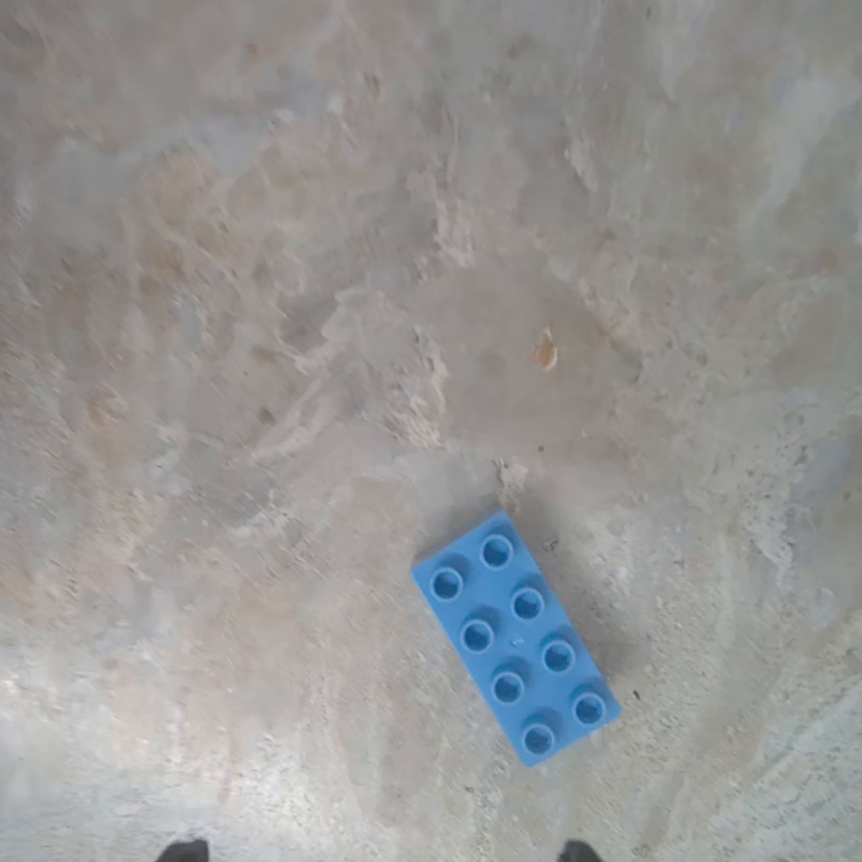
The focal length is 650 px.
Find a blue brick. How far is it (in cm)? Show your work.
Position in the image: (482, 581)
Endpoints: (456, 539), (575, 741)
Size in pixels = sqrt((575 - 456)**2 + (741 - 539)**2) = 234 px
Real size ~ 6.4 cm
Depth = focal length * real size / size in pixels = 650 * 6.4 / 234 = 17.8 cm
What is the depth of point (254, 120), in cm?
20.1
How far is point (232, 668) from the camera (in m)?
0.215
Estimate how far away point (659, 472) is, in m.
0.197
